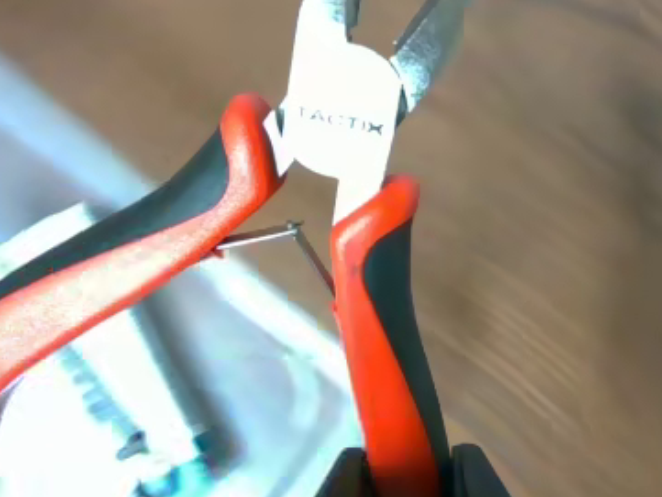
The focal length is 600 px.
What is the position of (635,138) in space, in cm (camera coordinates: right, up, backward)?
(16.7, 6.1, -31.2)

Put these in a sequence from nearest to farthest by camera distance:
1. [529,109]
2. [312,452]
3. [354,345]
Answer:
[354,345] < [312,452] < [529,109]

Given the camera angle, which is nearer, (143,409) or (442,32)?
(442,32)

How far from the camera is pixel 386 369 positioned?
0.080 metres

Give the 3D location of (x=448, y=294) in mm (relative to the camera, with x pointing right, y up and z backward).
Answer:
(62, -24, -304)

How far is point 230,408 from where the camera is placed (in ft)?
0.983

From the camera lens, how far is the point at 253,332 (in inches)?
11.99

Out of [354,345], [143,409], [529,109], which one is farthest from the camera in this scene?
[529,109]

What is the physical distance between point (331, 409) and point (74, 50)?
0.234 metres

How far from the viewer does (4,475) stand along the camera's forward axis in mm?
297

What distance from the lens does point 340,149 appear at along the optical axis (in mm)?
81

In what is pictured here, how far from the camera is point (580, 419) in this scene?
28.9 centimetres

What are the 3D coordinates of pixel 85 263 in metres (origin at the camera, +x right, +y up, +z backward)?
(-0.034, -0.002, -0.089)

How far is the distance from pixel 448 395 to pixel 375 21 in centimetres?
20.5

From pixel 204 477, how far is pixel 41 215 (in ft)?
0.516

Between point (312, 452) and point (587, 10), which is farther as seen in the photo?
point (587, 10)

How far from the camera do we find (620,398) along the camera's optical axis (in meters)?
0.289

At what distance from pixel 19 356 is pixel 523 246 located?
260 millimetres

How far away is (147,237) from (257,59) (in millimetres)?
265

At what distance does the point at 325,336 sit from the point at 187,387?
0.072 metres

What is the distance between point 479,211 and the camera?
31.0 cm

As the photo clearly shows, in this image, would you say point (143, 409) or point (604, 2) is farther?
point (604, 2)

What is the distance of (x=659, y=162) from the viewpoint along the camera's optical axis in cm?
30.9
